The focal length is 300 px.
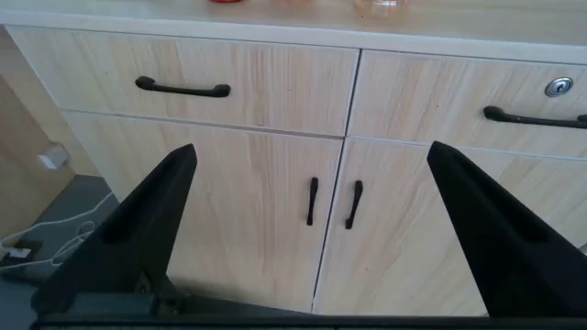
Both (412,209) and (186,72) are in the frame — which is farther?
(412,209)

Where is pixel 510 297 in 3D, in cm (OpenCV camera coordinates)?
(5.7, 3.4, 7.6)

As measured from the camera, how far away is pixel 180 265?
969mm

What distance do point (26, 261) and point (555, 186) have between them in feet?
5.41

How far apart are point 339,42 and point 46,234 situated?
143.1 cm

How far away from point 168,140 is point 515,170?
57.3 cm

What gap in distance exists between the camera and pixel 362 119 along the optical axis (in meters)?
0.43

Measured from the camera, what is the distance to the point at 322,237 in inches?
27.90

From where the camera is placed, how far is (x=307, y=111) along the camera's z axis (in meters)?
0.42

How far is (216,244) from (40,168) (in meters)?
0.99

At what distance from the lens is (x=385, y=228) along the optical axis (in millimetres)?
647

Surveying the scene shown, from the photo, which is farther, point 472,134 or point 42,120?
point 42,120

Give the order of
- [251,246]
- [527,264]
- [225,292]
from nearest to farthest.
[527,264] → [251,246] → [225,292]

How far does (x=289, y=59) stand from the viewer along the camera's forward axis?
1.206 feet

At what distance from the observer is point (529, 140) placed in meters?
0.43

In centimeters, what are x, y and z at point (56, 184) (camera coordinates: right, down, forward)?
(-106.3, 8.4, 134.9)

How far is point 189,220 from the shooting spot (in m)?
0.72

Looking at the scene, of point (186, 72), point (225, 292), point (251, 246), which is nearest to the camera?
point (186, 72)

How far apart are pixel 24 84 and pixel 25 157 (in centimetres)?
31.4

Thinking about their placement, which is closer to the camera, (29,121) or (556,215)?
(556,215)

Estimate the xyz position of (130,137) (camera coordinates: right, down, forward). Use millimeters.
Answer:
(-275, -49, 512)

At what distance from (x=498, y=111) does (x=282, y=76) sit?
0.935ft

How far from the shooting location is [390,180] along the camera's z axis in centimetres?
52.5
